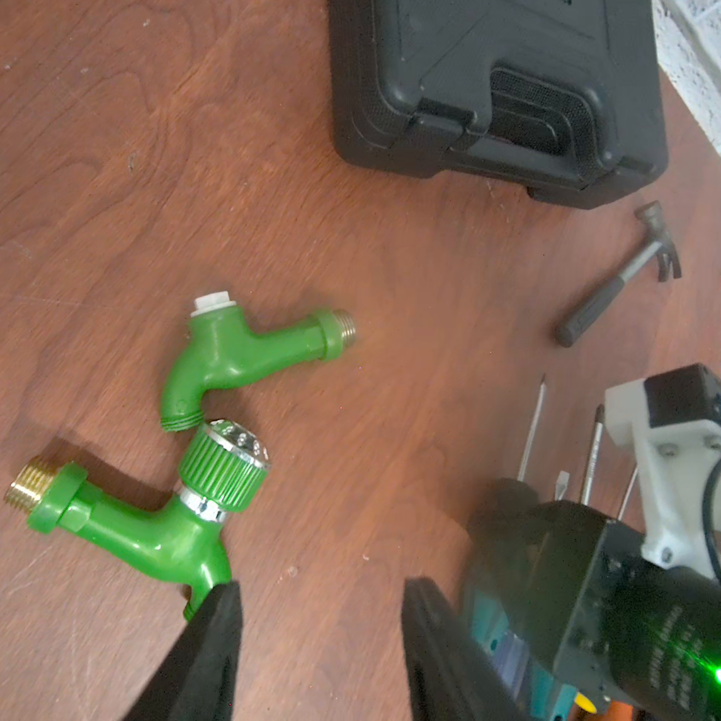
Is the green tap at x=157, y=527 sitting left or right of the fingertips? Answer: Left.
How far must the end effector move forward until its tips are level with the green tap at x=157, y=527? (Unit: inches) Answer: ~3 in.
